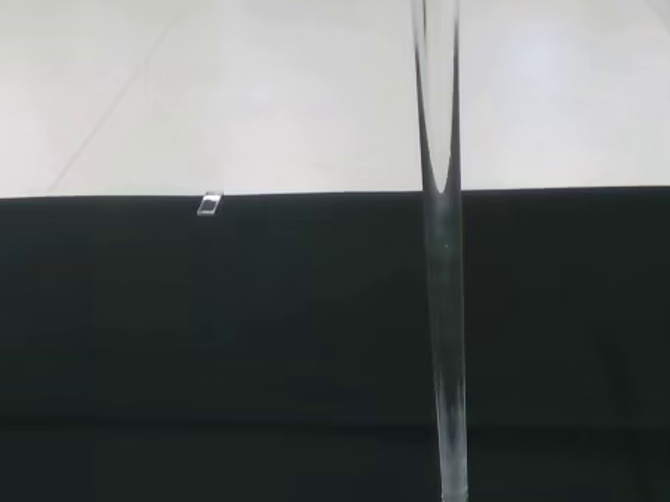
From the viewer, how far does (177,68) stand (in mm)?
3285

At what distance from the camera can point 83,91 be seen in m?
3.15

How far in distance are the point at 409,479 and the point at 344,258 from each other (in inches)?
10.68

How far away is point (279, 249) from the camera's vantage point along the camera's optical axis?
2.722 feet

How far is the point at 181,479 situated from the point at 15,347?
8.48 inches

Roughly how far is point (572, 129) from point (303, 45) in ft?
3.93

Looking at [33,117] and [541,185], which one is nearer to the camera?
[541,185]

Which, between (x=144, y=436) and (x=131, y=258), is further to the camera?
(x=131, y=258)

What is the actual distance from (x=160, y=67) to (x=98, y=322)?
270.8cm

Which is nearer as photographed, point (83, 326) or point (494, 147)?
point (83, 326)

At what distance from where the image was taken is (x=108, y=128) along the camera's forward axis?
2861 millimetres

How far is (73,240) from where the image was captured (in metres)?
0.86

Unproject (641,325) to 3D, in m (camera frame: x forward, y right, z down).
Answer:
(0.708, 0.232, 0.056)

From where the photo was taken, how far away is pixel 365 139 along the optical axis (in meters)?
2.68

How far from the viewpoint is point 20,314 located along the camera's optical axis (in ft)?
2.48

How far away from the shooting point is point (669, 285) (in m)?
0.75

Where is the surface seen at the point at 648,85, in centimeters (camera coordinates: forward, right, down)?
(289.1, 97.6, -52.1)

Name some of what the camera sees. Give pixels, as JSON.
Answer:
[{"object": "rod", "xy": [442, 242]}]
